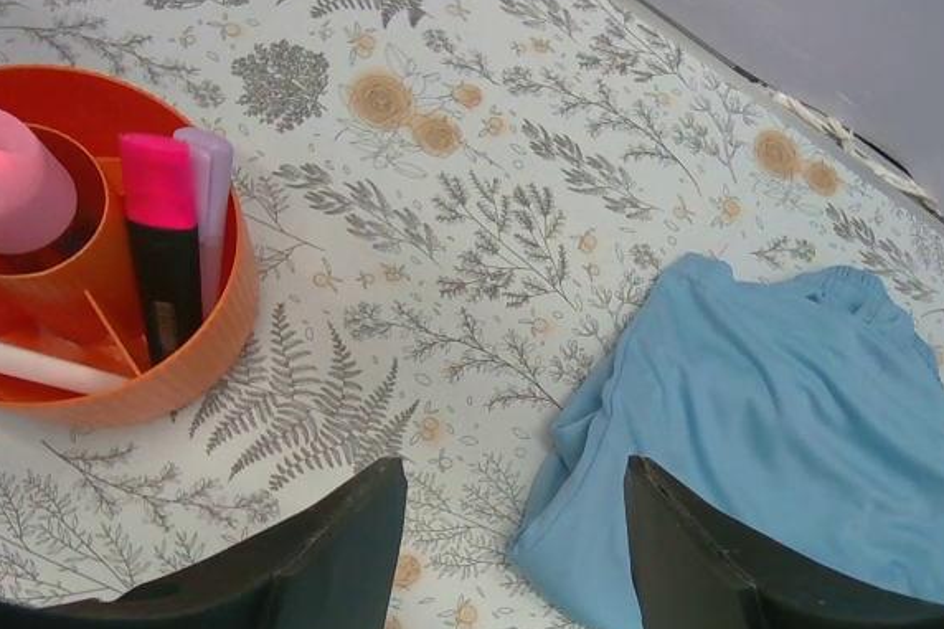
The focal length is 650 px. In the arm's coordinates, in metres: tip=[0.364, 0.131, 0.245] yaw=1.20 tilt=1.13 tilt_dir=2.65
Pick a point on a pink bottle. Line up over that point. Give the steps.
Pink bottle: pixel (32, 190)
Where the gripper would land: (417, 518)
Offset right in the picture ≈ -0.145 m
Offset up in the picture ≈ 0.098 m
Picture right, in the arm's axes = (cos(yaw), sin(yaw)) = (cos(1.20), sin(1.20)) = (0.362, 0.932)
Picture up, in the arm's axes = (-sin(yaw), cos(yaw)) = (-0.932, 0.362)
Move = offset right × picture right + offset up × picture up = -0.145 × (0.362, 0.932) + 0.098 × (-0.932, 0.362) = (-0.144, -0.100) m
Target = tip + move = (0.364, 0.131) + (-0.144, -0.100) = (0.220, 0.031) m
Length of the move = √((-0.144)² + (-0.100)²) = 0.175 m
Lined up already (within 0.02 m)? 0.175 ≥ 0.02, so no
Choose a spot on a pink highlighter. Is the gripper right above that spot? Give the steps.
Pink highlighter: pixel (157, 162)
Where the gripper would land: (417, 518)
Offset right in the picture ≈ -0.117 m
Offset up in the picture ≈ 0.127 m
Picture right, in the arm's axes = (cos(yaw), sin(yaw)) = (cos(1.20), sin(1.20)) = (0.362, 0.932)
Picture up, in the arm's axes = (-sin(yaw), cos(yaw)) = (-0.932, 0.362)
Move = offset right × picture right + offset up × picture up = -0.117 × (0.362, 0.932) + 0.127 × (-0.932, 0.362) = (-0.161, -0.063) m
Target = tip + move = (0.364, 0.131) + (-0.161, -0.063) = (0.203, 0.068) m
Length of the move = √((-0.161)² + (-0.063)²) = 0.173 m
Lined up (within 0.02 m)? 0.173 ≥ 0.02, so no
